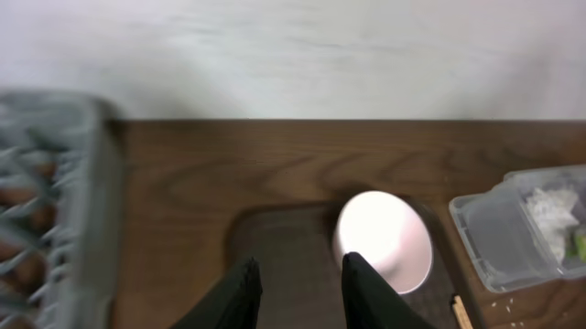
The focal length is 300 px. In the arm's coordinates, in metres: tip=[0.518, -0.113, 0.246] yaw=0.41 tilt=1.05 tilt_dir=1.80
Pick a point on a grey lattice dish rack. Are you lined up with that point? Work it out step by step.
Grey lattice dish rack: pixel (59, 156)
Spot straight below the gripper: (218, 324)
Gap right in the picture: about -0.190 m
Gap up in the picture: about 0.151 m
Picture right, in the arm's axes = (cos(yaw), sin(yaw)) = (cos(0.41), sin(0.41)) = (0.917, 0.399)
Picture up, in the arm's axes = (-sin(yaw), cos(yaw)) = (-0.399, 0.917)
Move = gap right * picture right + gap up * picture up = -0.190 * (0.917, 0.399) + 0.151 * (-0.399, 0.917) = (-0.234, 0.063) m
Target = tip + move = (0.518, -0.113) + (-0.234, 0.063) = (0.284, -0.050) m
Distance to move = sqrt((-0.234)^2 + 0.063^2) = 0.242 m
Lined up (within 0.02 m)? 0.242 >= 0.02, so no
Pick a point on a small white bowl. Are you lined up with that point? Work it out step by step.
Small white bowl: pixel (381, 231)
Spot straight below the gripper: (218, 324)
Gap right in the picture: about 0.188 m
Gap up in the picture: about 0.110 m
Picture right, in the arm's axes = (cos(yaw), sin(yaw)) = (cos(0.41), sin(0.41)) = (0.917, 0.399)
Picture up, in the arm's axes = (-sin(yaw), cos(yaw)) = (-0.399, 0.917)
Move = gap right * picture right + gap up * picture up = 0.188 * (0.917, 0.399) + 0.110 * (-0.399, 0.917) = (0.129, 0.176) m
Target = tip + move = (0.518, -0.113) + (0.129, 0.176) = (0.647, 0.063) m
Distance to move = sqrt(0.129^2 + 0.176^2) = 0.218 m
Lined up (within 0.02 m)? 0.218 >= 0.02, so no
